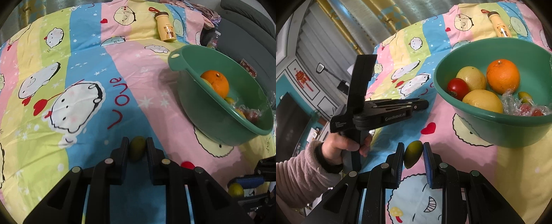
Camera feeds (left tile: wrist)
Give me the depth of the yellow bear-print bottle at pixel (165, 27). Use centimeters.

32.7 centimeters

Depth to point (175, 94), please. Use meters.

0.180 meters

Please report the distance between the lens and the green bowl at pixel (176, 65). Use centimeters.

11.5 centimeters

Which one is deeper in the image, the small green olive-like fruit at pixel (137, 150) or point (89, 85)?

Point (89, 85)

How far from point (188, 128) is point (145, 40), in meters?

0.369 meters

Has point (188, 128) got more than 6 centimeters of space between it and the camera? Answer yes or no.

Yes

